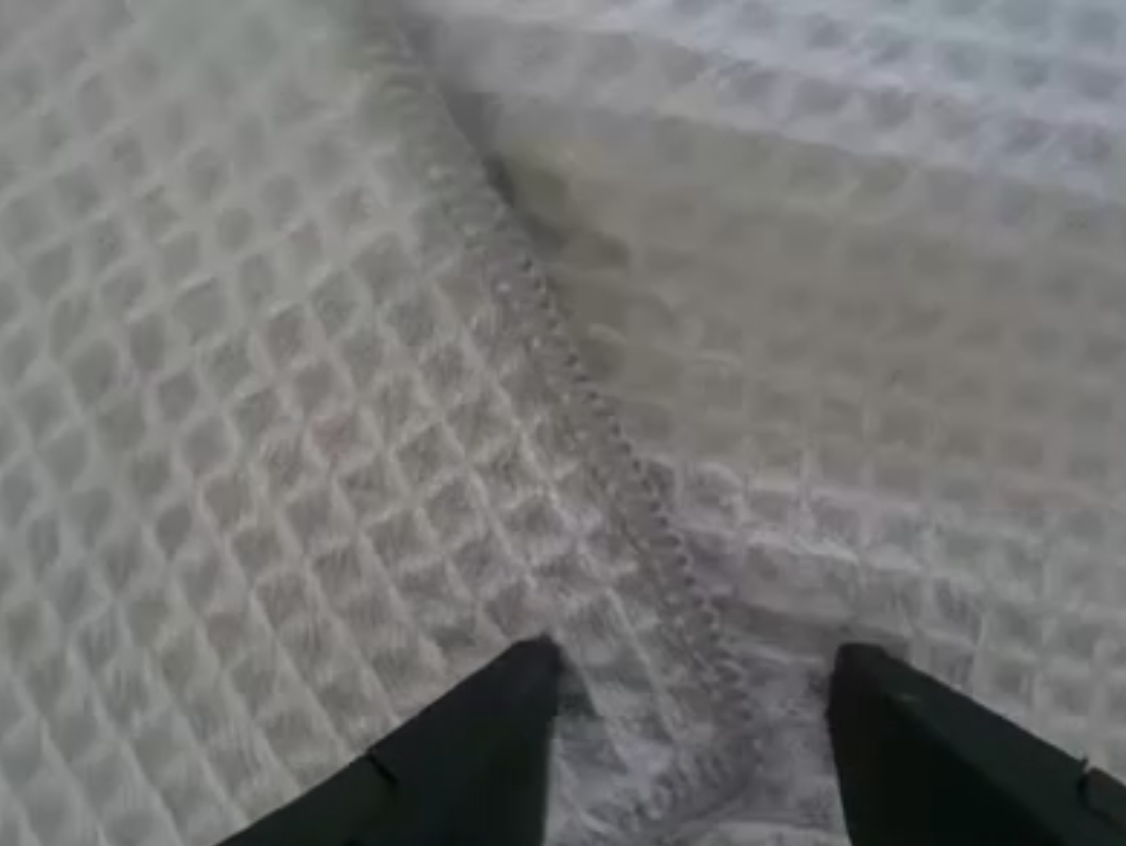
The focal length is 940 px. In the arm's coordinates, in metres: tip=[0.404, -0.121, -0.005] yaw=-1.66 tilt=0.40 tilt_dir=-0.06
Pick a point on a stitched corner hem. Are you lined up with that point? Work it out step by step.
Stitched corner hem: at (688, 757)
Spot straight below the gripper: (698, 691)
Offset right in the image ~ -0.001 m
Offset up in the image ~ -0.007 m
Image right, in the arm's axes = (cos(yaw), sin(yaw)) = (cos(-1.66), sin(-1.66)) = (-0.089, -0.996)
Image up, in the arm's axes = (-sin(yaw), cos(yaw)) = (0.996, -0.089)
Move = offset right * image right + offset up * image up = -0.001 * (-0.089, -0.996) + (-0.007) * (0.996, -0.089) = (-0.007, 0.002) m
Target = tip + move = (0.404, -0.121) + (-0.007, 0.002) = (0.397, -0.119) m
Distance to move = sqrt((-0.007)**2 + 0.002**2) = 0.007 m
Lined up (within 0.02 m)? 0.007 < 0.02, so yes
